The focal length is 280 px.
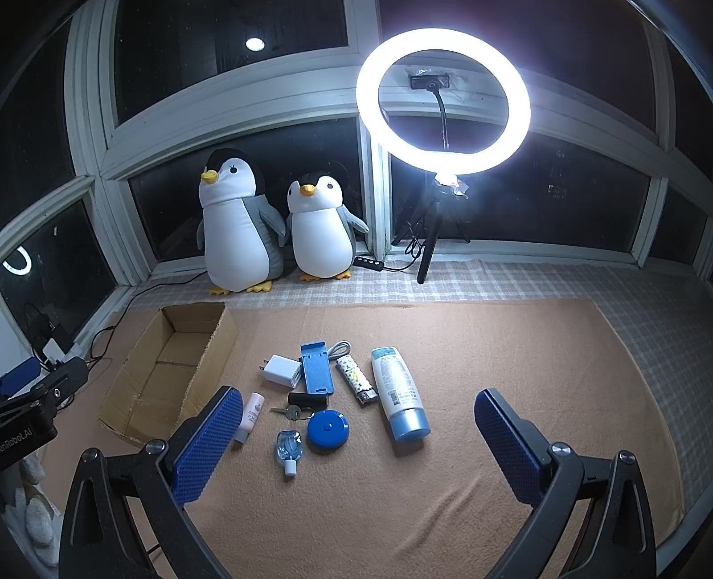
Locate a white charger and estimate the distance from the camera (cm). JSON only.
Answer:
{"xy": [282, 371], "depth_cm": 35.7}

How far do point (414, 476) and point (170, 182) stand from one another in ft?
2.560

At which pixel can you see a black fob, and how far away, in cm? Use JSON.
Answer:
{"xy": [308, 401], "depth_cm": 33.0}

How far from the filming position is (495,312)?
0.445m

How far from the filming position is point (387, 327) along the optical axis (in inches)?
17.31

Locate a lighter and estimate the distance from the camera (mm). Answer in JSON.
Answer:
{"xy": [357, 381], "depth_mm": 352}

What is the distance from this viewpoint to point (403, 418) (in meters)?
0.287

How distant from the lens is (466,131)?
416 millimetres

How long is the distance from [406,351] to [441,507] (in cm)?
22.6

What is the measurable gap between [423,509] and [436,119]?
595mm

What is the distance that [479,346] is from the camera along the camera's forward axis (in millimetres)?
390

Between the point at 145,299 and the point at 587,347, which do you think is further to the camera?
the point at 145,299

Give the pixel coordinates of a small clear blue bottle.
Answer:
(288,448)

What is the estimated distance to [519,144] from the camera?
1.002 ft

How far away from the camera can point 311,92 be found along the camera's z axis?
14.44 inches

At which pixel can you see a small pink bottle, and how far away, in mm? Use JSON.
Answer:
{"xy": [251, 417], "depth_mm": 309}

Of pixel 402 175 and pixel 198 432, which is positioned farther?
pixel 402 175

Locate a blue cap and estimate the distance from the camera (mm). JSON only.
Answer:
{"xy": [410, 425], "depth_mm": 280}

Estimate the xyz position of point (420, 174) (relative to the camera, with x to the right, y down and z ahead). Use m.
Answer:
(0.126, -0.269, 0.493)

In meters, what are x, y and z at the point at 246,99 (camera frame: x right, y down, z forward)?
(-0.205, -0.387, 0.367)

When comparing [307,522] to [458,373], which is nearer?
[307,522]

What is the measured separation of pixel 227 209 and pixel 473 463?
1.827ft

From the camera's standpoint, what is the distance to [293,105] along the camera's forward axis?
0.382 metres
